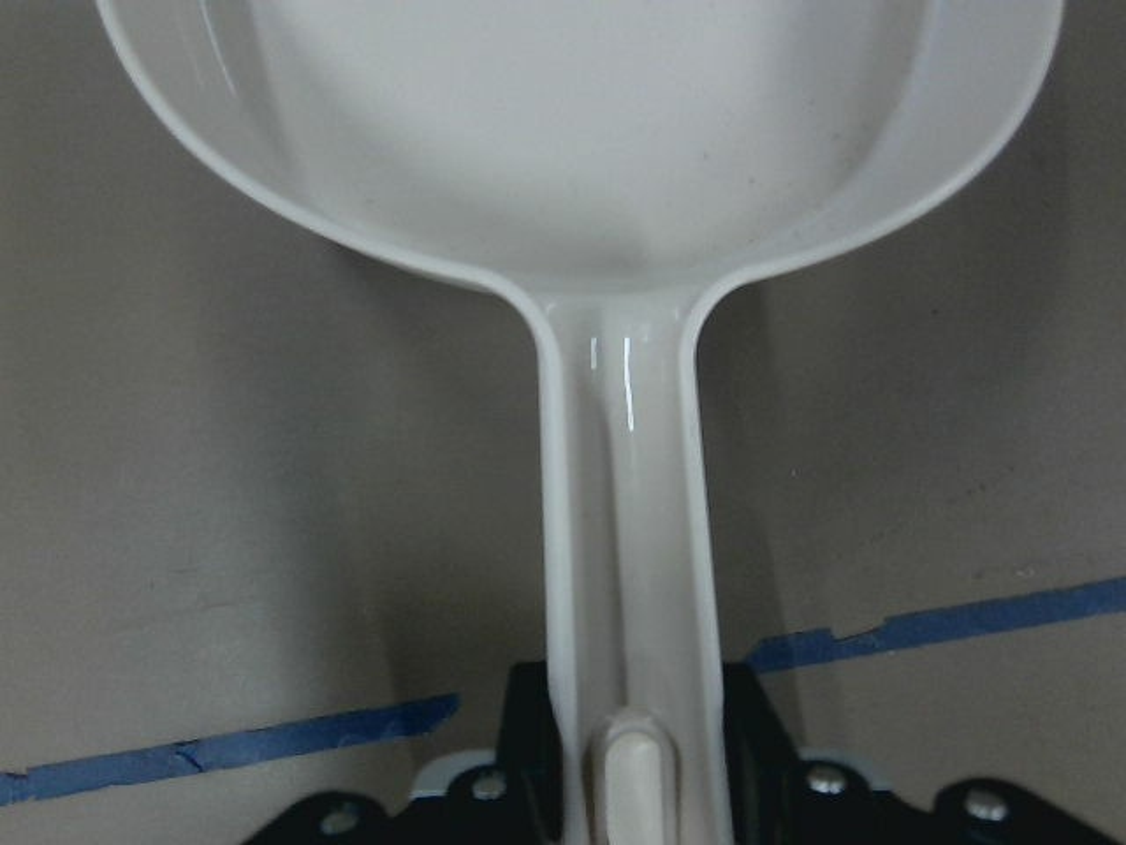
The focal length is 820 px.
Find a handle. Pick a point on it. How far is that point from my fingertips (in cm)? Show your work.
Where the fingertips would meet: pixel (631, 718), depth ~ 16.0 cm
Handle: pixel (630, 594), depth ~ 16.4 cm
Forward = object depth - fingertip depth = 16.4 - 16.0 = 0.4 cm
Right of the fingertips ~ 0.0 cm
Down from the fingertips ~ -2.4 cm
Distance = sqrt(forward**2 + right**2 + down**2) = sqrt(0.4**2 + 0.0**2 + (-2.4)**2) = 2.4 cm
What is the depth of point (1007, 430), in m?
0.237
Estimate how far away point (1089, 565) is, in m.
0.238
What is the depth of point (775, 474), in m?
0.237
